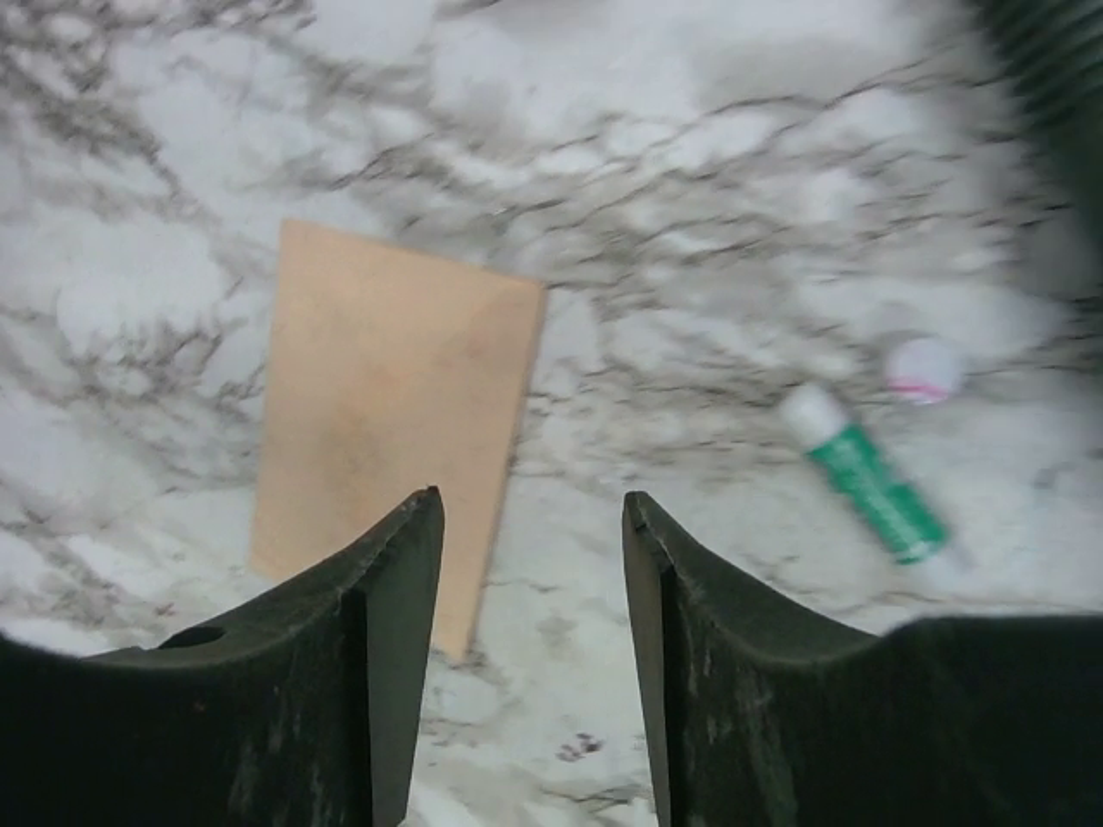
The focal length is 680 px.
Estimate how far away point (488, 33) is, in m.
0.227
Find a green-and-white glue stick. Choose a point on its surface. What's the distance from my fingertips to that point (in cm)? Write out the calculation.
Where the fingertips would meet: pixel (530, 507), depth ~ 14.9 cm
Green-and-white glue stick: pixel (836, 443), depth ~ 20.7 cm
Ahead = object depth - fingertip depth = 20.7 - 14.9 = 5.8 cm
Right of the fingertips ~ 9.2 cm
Down from the fingertips ~ -1.2 cm
Total distance = sqrt(ahead**2 + right**2 + down**2) = sqrt(5.8**2 + 9.2**2 + (-1.2)**2) = 10.9 cm
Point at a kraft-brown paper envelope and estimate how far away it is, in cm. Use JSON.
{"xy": [400, 362], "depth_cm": 26.5}
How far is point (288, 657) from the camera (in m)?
0.067
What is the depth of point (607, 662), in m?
0.271
